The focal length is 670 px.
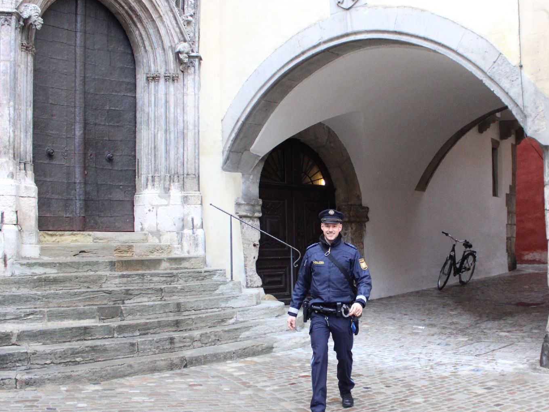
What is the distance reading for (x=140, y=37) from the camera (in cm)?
864

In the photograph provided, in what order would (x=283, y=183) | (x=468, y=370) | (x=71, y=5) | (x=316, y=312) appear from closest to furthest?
(x=316, y=312) < (x=468, y=370) < (x=71, y=5) < (x=283, y=183)

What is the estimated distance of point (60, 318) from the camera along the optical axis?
6.22 meters

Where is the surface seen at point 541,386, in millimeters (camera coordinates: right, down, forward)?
(2103, 1418, 5149)

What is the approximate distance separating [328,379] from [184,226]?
3590 mm

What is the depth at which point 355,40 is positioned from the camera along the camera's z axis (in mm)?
7389

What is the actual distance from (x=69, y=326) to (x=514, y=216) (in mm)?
12962

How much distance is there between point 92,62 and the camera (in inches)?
329

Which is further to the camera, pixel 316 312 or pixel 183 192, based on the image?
pixel 183 192

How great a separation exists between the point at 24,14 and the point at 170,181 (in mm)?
2516

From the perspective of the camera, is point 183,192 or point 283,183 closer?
point 183,192

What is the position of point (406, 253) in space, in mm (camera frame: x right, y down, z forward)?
(2426, 867, 12169)

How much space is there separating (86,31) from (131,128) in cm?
128

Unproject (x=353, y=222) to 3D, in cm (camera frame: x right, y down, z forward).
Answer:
(133, 27, 1110)

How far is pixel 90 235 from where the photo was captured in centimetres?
810

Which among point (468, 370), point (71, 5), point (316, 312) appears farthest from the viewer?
point (71, 5)

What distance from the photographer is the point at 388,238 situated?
11725 millimetres

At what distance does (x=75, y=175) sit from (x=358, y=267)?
462 cm

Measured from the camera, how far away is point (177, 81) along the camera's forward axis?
28.4ft

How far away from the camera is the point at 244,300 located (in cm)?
773

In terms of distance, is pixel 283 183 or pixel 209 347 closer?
pixel 209 347

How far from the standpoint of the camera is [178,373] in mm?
5901

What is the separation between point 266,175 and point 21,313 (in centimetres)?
508
